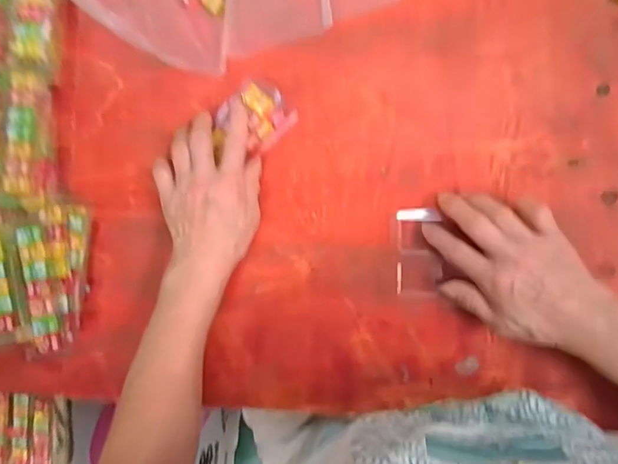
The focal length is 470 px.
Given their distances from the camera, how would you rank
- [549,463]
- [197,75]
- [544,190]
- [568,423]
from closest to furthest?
[549,463] < [568,423] < [544,190] < [197,75]

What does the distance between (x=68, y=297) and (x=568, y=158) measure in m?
0.48

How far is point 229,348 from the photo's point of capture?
1.474 feet

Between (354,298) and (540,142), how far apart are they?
0.710 ft

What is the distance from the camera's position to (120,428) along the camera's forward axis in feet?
1.26

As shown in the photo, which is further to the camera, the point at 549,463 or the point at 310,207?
the point at 310,207

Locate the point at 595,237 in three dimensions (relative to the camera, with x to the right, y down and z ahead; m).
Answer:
(0.249, 0.005, 0.406)

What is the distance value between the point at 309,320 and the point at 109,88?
0.32 metres

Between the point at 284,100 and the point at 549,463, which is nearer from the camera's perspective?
the point at 549,463

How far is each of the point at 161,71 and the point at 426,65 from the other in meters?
0.26

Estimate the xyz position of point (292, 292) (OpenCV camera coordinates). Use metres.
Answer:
(-0.015, 0.057, 0.447)

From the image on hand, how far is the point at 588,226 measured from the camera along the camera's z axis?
40.8 cm

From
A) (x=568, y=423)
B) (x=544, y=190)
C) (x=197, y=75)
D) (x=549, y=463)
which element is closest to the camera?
(x=549, y=463)

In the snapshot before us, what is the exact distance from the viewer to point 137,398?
386 millimetres

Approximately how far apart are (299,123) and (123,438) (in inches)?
12.12

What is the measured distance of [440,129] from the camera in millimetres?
433

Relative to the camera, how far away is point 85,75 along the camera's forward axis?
0.50m

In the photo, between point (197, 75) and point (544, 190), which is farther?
point (197, 75)

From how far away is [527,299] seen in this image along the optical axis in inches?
14.37

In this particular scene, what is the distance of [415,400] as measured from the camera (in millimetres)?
425

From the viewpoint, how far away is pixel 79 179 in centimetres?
48.8

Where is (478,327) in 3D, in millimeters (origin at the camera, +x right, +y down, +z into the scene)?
(150, 84, 416)

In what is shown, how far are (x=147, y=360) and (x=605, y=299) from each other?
37.0 cm
